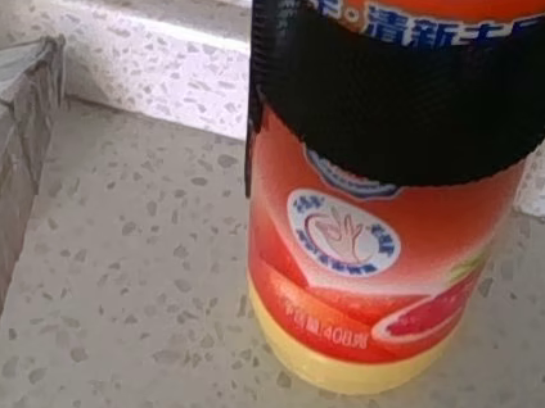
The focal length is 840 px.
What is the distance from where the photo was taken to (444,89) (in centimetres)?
11.6

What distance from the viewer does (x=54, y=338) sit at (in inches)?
8.49

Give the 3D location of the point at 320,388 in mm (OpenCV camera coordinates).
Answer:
(12, 45, 212)

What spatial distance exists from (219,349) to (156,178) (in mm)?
58

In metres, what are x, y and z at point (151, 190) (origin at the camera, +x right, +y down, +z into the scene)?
(-0.035, -0.005, 0.246)

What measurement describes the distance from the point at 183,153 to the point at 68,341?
0.221ft

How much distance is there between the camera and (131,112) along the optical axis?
10.34 inches

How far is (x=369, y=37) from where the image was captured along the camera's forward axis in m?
0.112

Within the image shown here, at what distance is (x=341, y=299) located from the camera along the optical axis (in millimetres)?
168

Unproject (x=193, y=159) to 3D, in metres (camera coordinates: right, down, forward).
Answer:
(-0.024, -0.014, 0.253)

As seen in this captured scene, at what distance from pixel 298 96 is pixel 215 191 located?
0.119 metres

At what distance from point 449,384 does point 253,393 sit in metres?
0.049

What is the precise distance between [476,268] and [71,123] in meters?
0.142

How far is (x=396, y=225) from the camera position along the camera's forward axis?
0.473 ft

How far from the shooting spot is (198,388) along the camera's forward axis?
210 mm

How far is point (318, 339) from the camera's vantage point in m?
0.186

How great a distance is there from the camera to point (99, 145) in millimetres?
255
